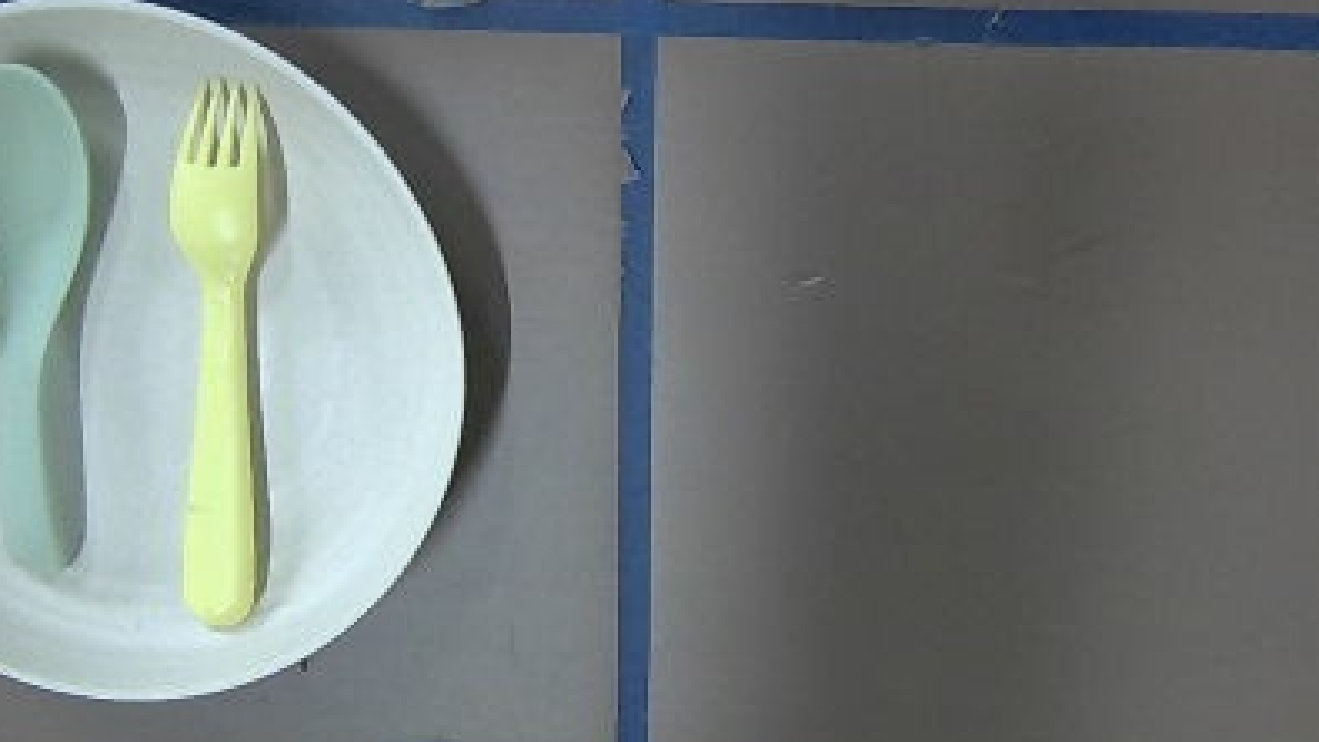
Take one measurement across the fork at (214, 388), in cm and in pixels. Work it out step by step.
True span ~ 15.5 cm
Edge pixels: (211, 623), (219, 81)
Apparent span = sqrt((219 - 211)**2 + (623 - 81)**2) = 542 px
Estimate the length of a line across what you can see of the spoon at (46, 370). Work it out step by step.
True span ~ 14.5 cm
Edge pixels: (18, 66), (64, 565)
Apparent span = sqrt((64 - 18)**2 + (565 - 66)**2) = 501 px
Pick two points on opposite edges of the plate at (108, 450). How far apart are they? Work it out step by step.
True span ~ 19.8 cm
Edge pixels: (108, 1), (108, 696)
Apparent span = 696 - 1 = 695 px
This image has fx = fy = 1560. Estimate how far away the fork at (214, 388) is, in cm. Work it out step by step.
Distance from the camera = focal length * true span / apparent span = 1560 * 15.5 / 542 = 44.6 cm
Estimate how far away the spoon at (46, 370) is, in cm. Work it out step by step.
Distance from the camera = focal length * true span / apparent span = 1560 * 14.5 / 501 = 45.1 cm
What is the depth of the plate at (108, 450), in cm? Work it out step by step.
Distance from the camera = focal length * true span / apparent span = 1560 * 19.8 / 695 = 44.4 cm
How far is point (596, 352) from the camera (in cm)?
45.9
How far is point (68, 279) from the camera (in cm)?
43.8
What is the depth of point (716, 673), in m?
0.481
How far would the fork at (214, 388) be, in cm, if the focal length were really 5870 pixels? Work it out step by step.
Distance from the camera = focal length * true span / apparent span = 5870 * 15.5 / 542 = 167.9 cm
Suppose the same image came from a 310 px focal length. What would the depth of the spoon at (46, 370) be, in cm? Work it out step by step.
Distance from the camera = focal length * true span / apparent span = 310 * 14.5 / 501 = 9.0 cm
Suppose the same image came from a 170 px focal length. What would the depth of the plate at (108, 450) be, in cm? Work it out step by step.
Distance from the camera = focal length * true span / apparent span = 170 * 19.8 / 695 = 4.8 cm
